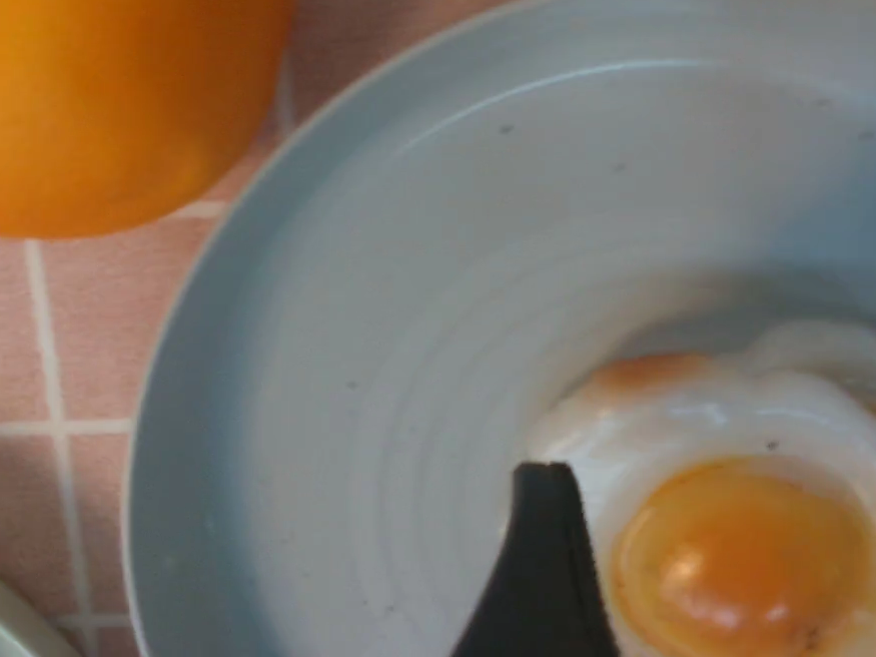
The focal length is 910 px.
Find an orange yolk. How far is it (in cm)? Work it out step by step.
Location: (742, 555)
Endpoints: (611, 557), (872, 557)
Span in pixels = 872 - 611 = 261 px
Real span: about 4.3 cm
Distance = focal length * real span / span in pixels = 910 * 4.3 / 261 = 15.0 cm
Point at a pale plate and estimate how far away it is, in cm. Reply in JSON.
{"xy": [685, 157], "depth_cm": 15.4}
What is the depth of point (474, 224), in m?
0.159
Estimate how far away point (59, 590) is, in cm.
18.2
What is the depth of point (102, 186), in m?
0.120
